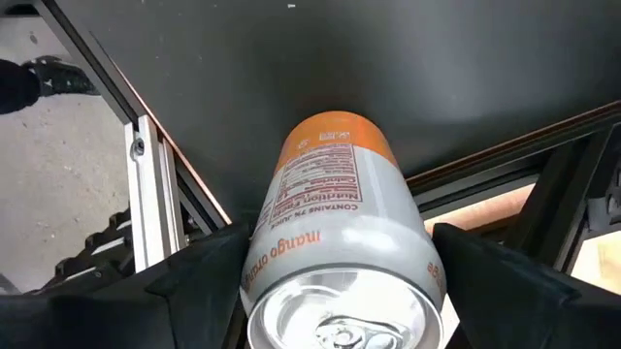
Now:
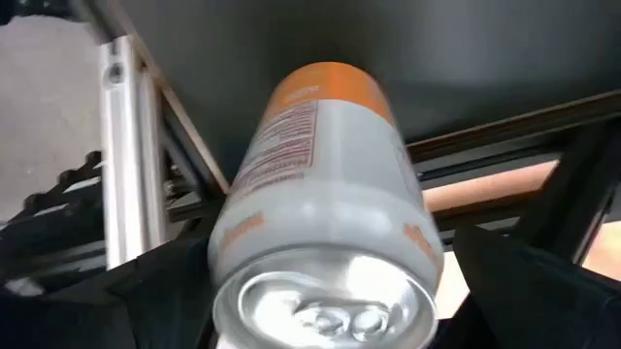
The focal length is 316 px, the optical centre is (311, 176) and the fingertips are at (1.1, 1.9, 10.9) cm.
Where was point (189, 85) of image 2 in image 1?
[200, 145]
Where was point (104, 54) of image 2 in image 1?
[129, 132]
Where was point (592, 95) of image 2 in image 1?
[572, 116]
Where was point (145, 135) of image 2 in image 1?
[164, 196]
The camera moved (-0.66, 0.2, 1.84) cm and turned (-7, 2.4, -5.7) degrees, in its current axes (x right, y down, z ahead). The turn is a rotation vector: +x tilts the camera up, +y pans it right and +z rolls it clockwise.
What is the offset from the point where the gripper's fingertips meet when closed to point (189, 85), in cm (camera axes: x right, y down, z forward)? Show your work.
In image 1: (200, 145)
Lens distortion: small
Without the rotation = (200, 145) rotated by (7, -2.4, 5.7) degrees = (188, 93)
Parallax in y = 93 - 85 = 8 px, too small to triangulate
Estimated depth ≈ 17.2 cm
Right of the camera = (x - centre x) · depth / focal length = (189 - 311) · 17.2 / 316 = -6.6 cm
Down from the camera = (y - centre y) · depth / focal length = (85 - 176) · 17.2 / 316 = -5.0 cm
Offset = (right, down, depth) - fingertips = (-6.6, -5.0, 17.2) - (1.1, 1.9, 10.9) = (-7.7, -6.9, 6.3) cm
Between the fingers? no
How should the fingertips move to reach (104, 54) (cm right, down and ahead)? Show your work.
In image 1: (129, 132)
Lens distortion: small
Without the rotation = (129, 132) rotated by (7, -2.4, 5.7) degrees = (113, 70)
Parallax in y = 70 - 54 = 16 px
Pixels from centre = 70 - 176 = -106 px
Depth = (focal length · move down - pixels from centre · move ahead) / parallax = (316 · 0.2 - (-106) · 1.84) / 16 = (63.2 - (-195.04)) / 16 = 258.24 / 16 = 16.1 cm
Right of the camera ≈ -10.7 cm
Down from the camera ≈ -6.3 cm
Offset = (right, down, depth) - fingertips = (-10.7, -6.3, 16.1) - (1.1, 1.9, 10.9) = (-11.8, -8.2, 5.2) cm
Between the fingers? no
